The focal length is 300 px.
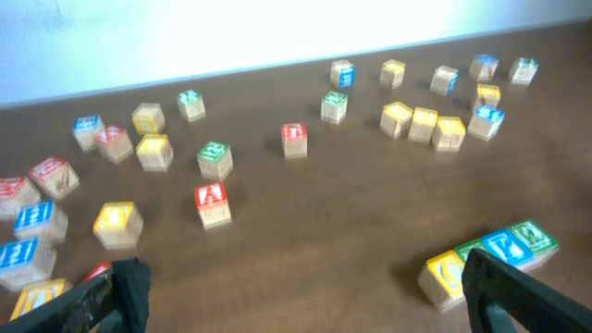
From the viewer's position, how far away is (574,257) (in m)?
0.287

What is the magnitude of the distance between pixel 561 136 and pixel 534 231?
0.245m

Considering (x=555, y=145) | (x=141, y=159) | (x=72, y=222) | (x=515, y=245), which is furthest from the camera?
(x=555, y=145)

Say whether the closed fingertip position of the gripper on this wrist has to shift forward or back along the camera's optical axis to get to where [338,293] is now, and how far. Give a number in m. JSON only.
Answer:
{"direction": "forward", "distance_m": 0.169}

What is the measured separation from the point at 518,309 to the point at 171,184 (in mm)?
363

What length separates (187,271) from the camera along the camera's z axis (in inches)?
11.10

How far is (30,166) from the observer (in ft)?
1.303

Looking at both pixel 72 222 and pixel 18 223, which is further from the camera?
pixel 72 222

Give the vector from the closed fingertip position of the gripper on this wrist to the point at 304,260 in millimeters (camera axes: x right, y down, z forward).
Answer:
(9, 56, 194)

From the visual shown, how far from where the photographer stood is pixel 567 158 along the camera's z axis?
15.41 inches

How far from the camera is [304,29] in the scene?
1.936 ft

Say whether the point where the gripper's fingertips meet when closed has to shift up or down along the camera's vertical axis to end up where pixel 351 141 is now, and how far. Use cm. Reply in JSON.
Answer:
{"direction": "up", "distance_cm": 7.1}

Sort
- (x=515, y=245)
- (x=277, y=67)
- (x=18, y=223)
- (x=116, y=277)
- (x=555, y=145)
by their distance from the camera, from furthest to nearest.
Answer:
1. (x=277, y=67)
2. (x=555, y=145)
3. (x=18, y=223)
4. (x=515, y=245)
5. (x=116, y=277)

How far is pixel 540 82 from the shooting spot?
549 mm

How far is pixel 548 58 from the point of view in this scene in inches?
24.80

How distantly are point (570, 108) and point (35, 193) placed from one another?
77.2 centimetres

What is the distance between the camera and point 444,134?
0.391 meters

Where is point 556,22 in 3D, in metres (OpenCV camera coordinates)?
(0.678, -0.377, 0.777)

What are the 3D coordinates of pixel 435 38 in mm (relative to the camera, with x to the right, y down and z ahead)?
(324, -301, 698)

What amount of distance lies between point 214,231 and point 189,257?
0.117ft

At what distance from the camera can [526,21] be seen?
0.746m

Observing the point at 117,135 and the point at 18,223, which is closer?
the point at 18,223

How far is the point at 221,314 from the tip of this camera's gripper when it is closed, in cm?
19.2

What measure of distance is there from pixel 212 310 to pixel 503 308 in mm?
238

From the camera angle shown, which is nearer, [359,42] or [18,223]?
[18,223]

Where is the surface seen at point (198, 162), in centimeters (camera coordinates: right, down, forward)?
(-11.9, -0.6, 36.4)

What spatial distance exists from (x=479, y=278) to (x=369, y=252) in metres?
0.223
